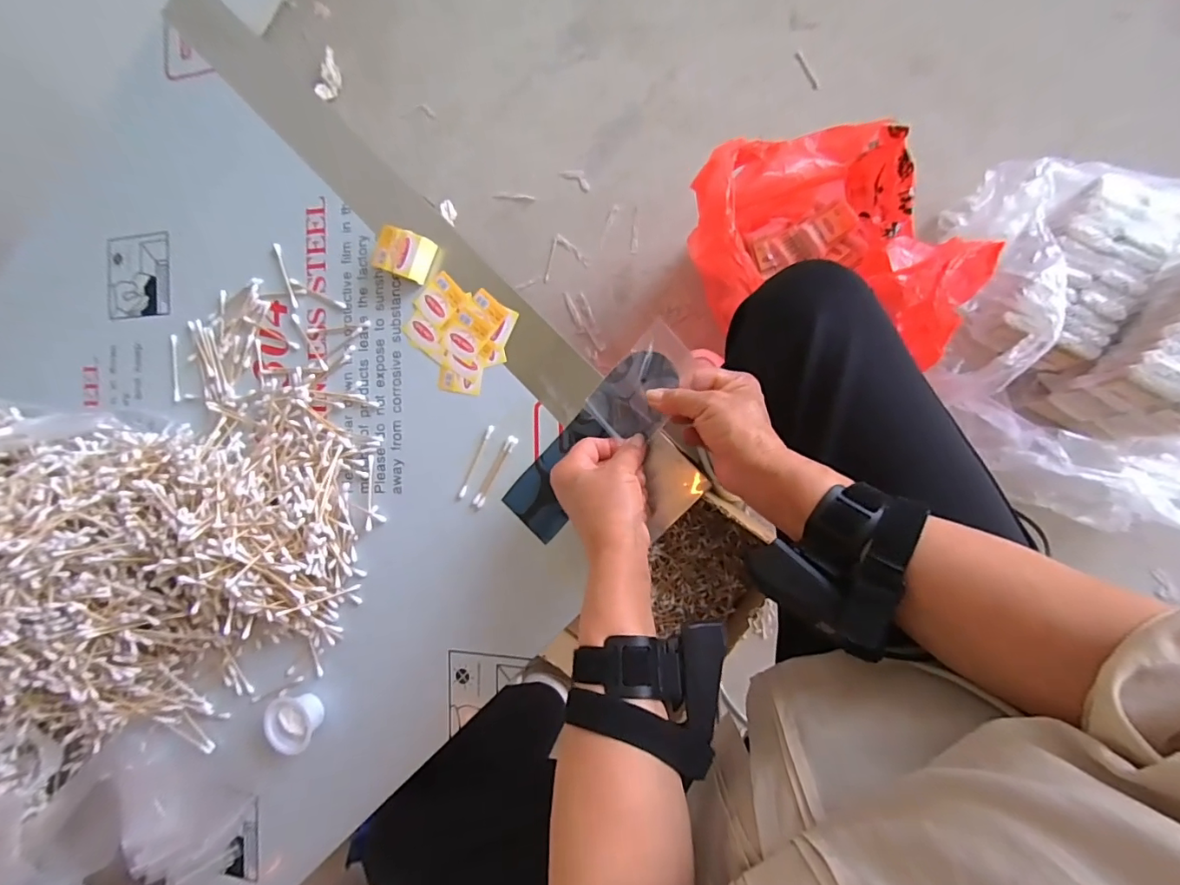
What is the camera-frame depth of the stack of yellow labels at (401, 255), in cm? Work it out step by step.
Edges: (375, 243), (432, 266)
Real span across the view ≈ 5.8 cm
Span in pixels = sqrt((432 - 375)^2 + (266 - 243)^2) = 61 px
Focal length ≈ 500 px
Depth = focal length * real span / span in pixels = 500 * 5.8 / 61 = 47.5 cm
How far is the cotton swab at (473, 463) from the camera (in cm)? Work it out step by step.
Edges: (491, 425), (458, 501)
Real span across the view ≈ 7.7 cm
Span in pixels = sqrt((491 - 458)^2 + (501 - 425)^2) = 83 px
Depth = focal length * real span / span in pixels = 500 * 7.7 / 83 = 46.4 cm
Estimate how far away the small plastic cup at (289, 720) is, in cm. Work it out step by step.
Edges: (287, 693), (287, 756)
Real span across the view ≈ 6.2 cm
Span in pixels = 756 - 693 = 63 px
Depth = focal length * real span / span in pixels = 500 * 6.2 / 63 = 49.2 cm
